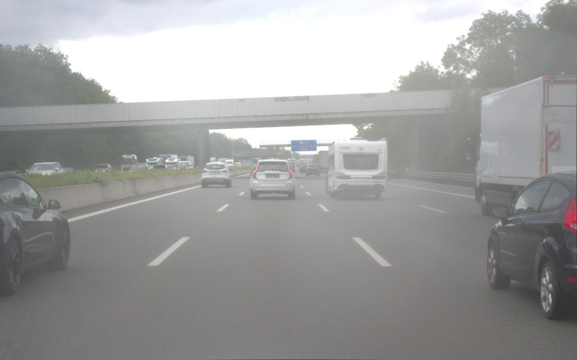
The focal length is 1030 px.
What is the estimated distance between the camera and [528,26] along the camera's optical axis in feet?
74.2

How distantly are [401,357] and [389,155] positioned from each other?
34951mm

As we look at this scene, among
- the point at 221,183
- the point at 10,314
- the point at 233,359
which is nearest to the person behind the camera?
the point at 233,359

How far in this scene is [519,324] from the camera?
9.78 m

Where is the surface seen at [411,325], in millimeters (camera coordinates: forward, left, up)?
(9742, -1179, -1400)

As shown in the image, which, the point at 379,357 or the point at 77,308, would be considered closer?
the point at 379,357

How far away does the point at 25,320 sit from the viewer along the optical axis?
32.3 feet

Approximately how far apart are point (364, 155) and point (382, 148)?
5279 millimetres

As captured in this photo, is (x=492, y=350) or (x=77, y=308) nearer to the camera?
(x=492, y=350)

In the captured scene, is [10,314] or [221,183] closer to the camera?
[10,314]

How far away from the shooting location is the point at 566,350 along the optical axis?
8360 millimetres

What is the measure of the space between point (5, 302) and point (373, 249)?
27.4ft

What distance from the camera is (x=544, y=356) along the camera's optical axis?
813cm

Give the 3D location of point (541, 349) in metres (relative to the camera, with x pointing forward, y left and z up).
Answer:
(8.36, -2.07, -1.40)

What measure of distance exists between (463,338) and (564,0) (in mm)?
14789

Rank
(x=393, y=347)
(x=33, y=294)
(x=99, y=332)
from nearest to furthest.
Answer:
(x=393, y=347), (x=99, y=332), (x=33, y=294)

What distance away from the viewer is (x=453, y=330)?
30.3 feet

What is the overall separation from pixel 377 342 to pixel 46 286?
5.26 m

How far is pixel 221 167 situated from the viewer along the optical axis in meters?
65.4

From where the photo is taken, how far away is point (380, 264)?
1529cm

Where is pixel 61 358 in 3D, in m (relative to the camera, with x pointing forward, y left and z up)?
(7.94, 1.74, -1.40)

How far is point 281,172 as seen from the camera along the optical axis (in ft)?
140

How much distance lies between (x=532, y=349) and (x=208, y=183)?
61828mm
